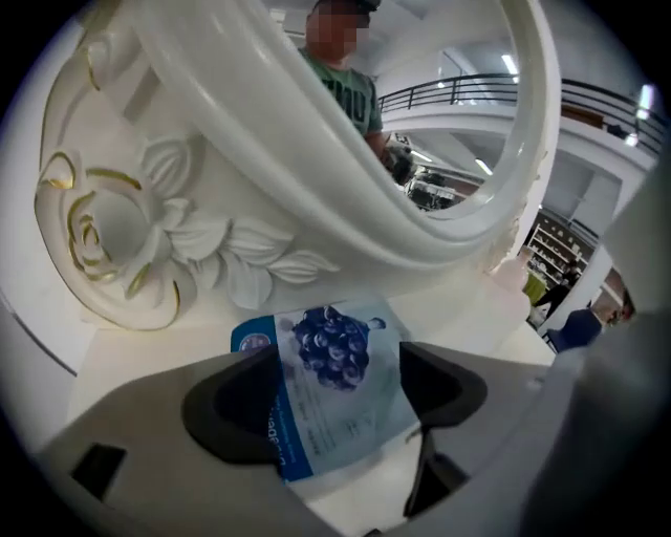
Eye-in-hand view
Query: As seen in the photo, which lies farther from the camera: the spot at <456, 328> or the spot at <382, 405>?
Result: spot at <456, 328>
Query: what is distance of the spot at <458, 297> to the camera
(Unit: inches) Just the number.
Result: 8.1
Query: Which of the spot at <304, 400> and the spot at <407, 235> is the camera farther from?
Result: spot at <407, 235>
Query: What's the camera's distance to the spot at <304, 274>, in inches? Just the number.
Result: 4.4
Query: please estimate depth for the spot at <421, 276>
(Unit: inches) Just the number.
Result: 7.1
